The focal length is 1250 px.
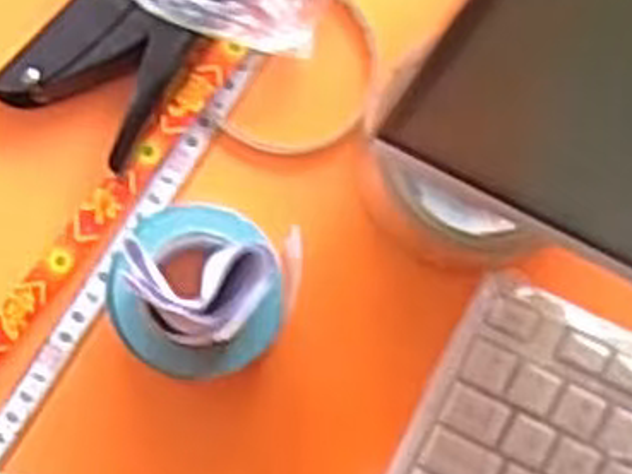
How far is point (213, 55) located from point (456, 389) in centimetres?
17.1

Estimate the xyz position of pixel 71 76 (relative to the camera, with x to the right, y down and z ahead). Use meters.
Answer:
(-0.104, -0.068, 0.521)

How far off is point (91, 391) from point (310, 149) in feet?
0.456

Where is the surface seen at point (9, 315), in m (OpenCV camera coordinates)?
(-0.129, 0.033, 0.519)

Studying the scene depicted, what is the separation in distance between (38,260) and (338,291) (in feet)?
0.417

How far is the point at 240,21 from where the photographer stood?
1.700 feet

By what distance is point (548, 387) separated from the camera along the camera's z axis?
0.511 metres

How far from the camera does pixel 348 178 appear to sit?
0.541 meters

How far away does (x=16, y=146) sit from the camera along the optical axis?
53.0 centimetres

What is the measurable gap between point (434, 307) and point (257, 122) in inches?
4.28

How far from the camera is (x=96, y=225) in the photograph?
0.526 m

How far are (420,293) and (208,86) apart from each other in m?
0.126

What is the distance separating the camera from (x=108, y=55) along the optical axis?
51.7 cm

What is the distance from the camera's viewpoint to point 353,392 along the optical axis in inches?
20.93

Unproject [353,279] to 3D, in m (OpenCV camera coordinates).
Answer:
(0.015, 0.017, 0.535)

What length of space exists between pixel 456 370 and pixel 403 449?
38 mm

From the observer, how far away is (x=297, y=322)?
0.533 m

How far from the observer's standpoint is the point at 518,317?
51.2cm
